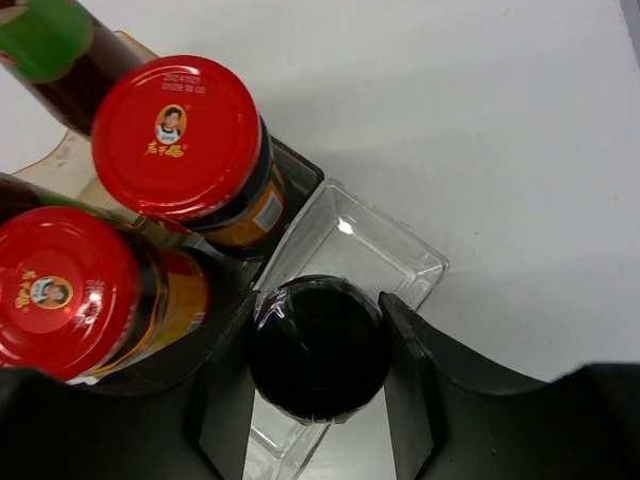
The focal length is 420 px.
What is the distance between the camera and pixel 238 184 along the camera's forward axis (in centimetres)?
15.4

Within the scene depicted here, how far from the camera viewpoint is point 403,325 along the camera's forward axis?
0.355 ft

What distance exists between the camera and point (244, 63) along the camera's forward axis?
12.24 inches

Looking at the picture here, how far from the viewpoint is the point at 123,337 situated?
149mm

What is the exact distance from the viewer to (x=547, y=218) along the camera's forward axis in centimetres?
27.5

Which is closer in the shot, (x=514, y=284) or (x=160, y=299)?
(x=160, y=299)

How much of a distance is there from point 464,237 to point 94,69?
229 mm

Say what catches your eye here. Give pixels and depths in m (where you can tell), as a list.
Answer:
- clear tray (402, 255)
- tiny dark shaker (317, 348): 0.114 m

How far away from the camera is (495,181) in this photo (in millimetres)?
281

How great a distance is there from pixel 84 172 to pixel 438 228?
0.25m

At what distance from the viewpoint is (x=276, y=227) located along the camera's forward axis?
0.781 ft

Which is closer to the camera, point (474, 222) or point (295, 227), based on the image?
point (295, 227)

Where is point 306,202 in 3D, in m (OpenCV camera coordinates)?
(-0.007, -0.020, 0.221)

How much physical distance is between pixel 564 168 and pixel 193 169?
0.25m

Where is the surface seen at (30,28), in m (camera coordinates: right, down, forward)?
(-0.106, -0.078, 0.151)

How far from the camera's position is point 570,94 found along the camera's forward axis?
0.946 feet

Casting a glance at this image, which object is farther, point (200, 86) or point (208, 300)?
point (208, 300)

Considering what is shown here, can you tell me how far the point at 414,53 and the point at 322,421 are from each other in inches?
10.76
